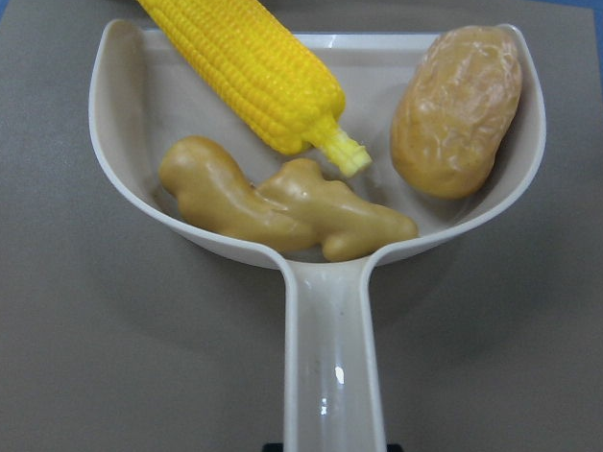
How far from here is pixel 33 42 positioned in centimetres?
28.0

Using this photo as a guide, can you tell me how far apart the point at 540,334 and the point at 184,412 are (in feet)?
0.594

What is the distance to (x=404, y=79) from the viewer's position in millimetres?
275

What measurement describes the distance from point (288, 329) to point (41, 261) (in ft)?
0.497

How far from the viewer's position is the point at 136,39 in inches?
10.41

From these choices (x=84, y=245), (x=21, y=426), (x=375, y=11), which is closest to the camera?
(x=21, y=426)

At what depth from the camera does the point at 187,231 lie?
192 mm

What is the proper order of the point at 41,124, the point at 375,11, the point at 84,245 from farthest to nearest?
the point at 375,11 → the point at 41,124 → the point at 84,245

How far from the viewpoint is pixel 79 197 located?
24.6 centimetres

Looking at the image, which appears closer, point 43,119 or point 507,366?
point 507,366

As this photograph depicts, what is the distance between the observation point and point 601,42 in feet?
0.960

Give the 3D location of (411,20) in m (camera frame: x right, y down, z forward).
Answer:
(0.072, -0.134, 0.291)

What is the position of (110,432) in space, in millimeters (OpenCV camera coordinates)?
(-89, 96, 207)

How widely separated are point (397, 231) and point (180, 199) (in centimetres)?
10.8

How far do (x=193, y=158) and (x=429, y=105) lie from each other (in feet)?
0.390

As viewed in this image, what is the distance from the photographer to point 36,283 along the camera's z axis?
9.03 inches

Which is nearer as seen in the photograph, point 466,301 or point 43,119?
point 466,301

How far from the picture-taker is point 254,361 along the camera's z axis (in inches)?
8.65

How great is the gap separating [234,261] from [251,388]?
0.064 m

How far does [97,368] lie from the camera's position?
21.6 cm

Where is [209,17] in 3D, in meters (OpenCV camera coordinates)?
(-0.048, -0.109, 0.234)

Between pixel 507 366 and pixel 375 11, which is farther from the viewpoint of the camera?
pixel 375 11

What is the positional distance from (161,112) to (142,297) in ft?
0.353
